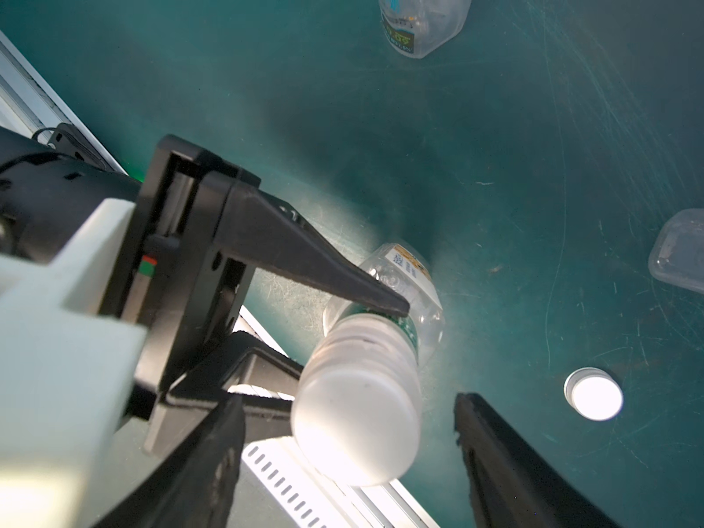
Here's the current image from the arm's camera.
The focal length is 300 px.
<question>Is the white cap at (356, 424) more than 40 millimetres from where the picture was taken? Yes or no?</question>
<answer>yes</answer>
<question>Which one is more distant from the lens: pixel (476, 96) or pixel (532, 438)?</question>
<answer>pixel (532, 438)</answer>
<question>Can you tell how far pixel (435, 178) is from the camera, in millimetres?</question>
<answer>around 273 millimetres</answer>
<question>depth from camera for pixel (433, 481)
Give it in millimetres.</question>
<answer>around 320 millimetres</answer>
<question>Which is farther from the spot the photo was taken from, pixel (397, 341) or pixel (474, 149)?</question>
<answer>pixel (474, 149)</answer>
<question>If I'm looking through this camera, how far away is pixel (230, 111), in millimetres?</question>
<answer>around 295 millimetres</answer>
